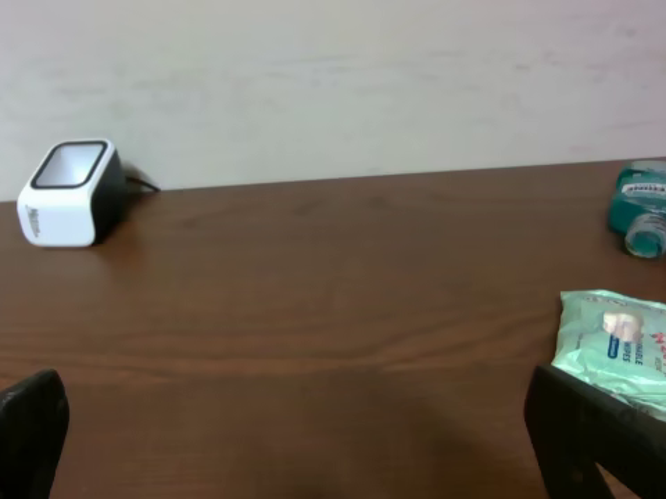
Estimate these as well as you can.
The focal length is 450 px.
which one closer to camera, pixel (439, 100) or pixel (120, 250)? It looks like pixel (120, 250) is nearer.
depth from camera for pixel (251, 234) That's 49.5 cm.
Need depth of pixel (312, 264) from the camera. I'd say 44.4 cm.
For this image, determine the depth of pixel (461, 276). I'd say 42.2 cm.
